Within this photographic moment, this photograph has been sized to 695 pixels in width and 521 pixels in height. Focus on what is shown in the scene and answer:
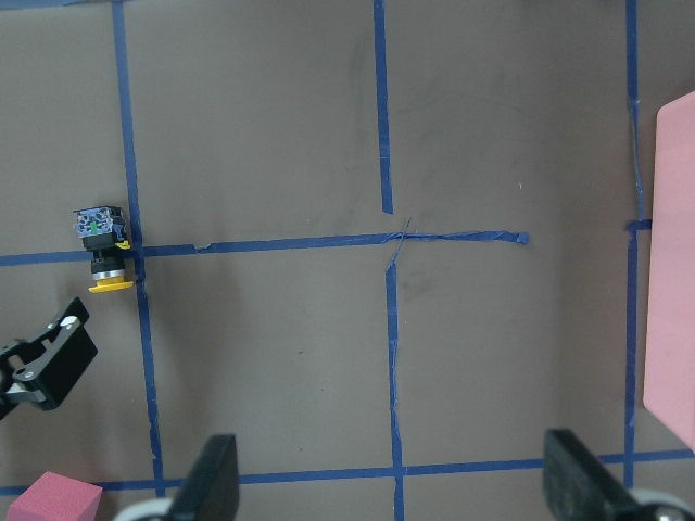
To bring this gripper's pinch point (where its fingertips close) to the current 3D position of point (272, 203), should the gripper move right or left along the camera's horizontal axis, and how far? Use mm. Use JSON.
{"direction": "left", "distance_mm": 85}

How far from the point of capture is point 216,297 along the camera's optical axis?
0.49 meters

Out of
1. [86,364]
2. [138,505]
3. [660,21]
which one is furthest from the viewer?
[138,505]

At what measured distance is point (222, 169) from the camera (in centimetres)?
47.7

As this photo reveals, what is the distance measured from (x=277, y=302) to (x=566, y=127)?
320 mm

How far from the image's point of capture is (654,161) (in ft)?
1.56

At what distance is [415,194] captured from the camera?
0.48m

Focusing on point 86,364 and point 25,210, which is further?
point 25,210

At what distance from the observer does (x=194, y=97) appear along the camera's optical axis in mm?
469

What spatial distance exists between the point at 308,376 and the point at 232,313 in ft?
0.32

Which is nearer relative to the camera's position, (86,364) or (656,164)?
(86,364)

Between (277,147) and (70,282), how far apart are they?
9.51 inches

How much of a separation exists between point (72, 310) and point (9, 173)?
15.7 centimetres

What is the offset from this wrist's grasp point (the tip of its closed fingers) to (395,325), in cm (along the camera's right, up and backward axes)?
(3.4, -0.4, -33.5)

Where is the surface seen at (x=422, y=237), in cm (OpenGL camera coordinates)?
(7.1, 2.4, -48.5)

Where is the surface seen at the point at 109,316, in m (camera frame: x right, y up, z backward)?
(-0.235, -0.053, -0.494)

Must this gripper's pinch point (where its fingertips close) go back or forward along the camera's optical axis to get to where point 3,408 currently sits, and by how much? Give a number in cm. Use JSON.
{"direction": "forward", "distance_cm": 17.7}

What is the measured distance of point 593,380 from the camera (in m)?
0.50

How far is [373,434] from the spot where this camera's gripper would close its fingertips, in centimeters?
36.7

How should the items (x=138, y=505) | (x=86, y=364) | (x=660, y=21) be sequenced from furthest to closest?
(x=138, y=505), (x=660, y=21), (x=86, y=364)

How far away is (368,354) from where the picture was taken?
1.635 feet

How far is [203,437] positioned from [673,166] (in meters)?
0.51

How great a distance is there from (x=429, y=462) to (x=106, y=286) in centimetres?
35.7

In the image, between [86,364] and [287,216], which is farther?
[287,216]

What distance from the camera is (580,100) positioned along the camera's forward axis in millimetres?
470

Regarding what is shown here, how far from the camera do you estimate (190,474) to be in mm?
124

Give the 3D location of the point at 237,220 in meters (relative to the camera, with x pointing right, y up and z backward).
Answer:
(-0.107, 0.039, -0.482)
